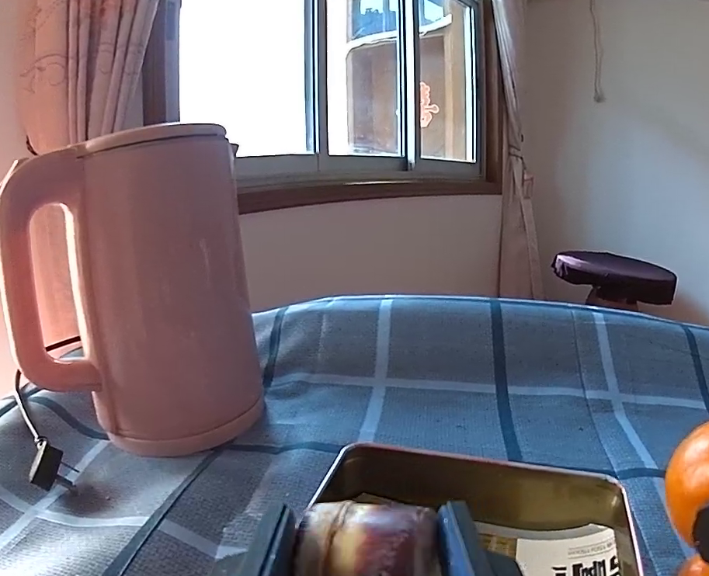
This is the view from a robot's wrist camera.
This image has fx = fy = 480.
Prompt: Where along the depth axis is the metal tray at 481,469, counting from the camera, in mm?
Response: 223 mm.

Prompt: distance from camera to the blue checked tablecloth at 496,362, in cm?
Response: 40.1 cm.

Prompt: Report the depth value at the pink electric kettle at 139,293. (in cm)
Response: 29.3 cm.

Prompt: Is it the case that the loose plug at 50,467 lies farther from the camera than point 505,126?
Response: No.

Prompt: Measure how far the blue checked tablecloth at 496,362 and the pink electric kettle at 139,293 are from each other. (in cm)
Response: 29.5 cm.

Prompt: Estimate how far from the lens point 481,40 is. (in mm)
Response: 2136 mm.

